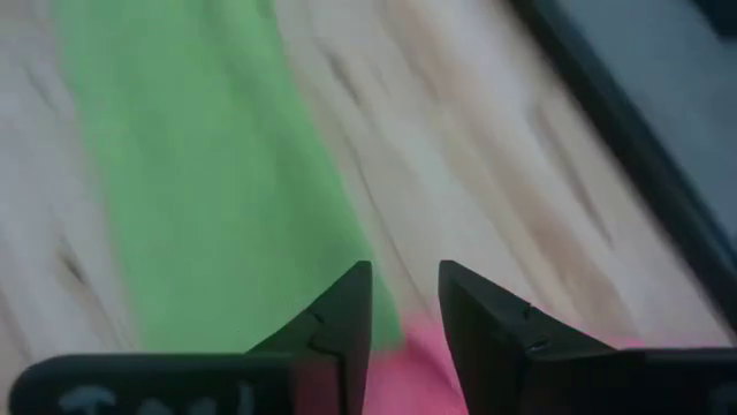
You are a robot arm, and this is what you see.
Is the pink towel seen at x=416, y=369 in excess of 78 mm from the lens?
A: No
B: Yes
B: Yes
Need the farther of the spot at x=142, y=29 and the spot at x=554, y=231 from the camera.
A: the spot at x=554, y=231
B: the spot at x=142, y=29
A: the spot at x=554, y=231
What depth would a depth sensor at the camera report for the spot at x=252, y=137?
A: 188 mm
B: 113 mm
A: 188 mm
Give me the range from the camera to the spot at x=595, y=291.
A: 217 mm
B: 463 mm
A: 217 mm
Q: distance between the pink towel seen at x=416, y=369 and the spot at x=554, y=231?
A: 70 mm
B: 120 mm
B: 120 mm
How far off is the spot at x=136, y=273 from the spot at x=650, y=182?
A: 150 mm
B: 596 mm
C: 299 mm
D: 1189 mm
C: 299 mm
What's the z-distance of the spot at x=650, y=182 from the camera?
A: 517 mm
B: 1101 mm
C: 242 mm
D: 2348 mm
C: 242 mm
How much distance separates the camera from the spot at x=136, y=273?
A: 78 mm
B: 157 mm
B: 157 mm
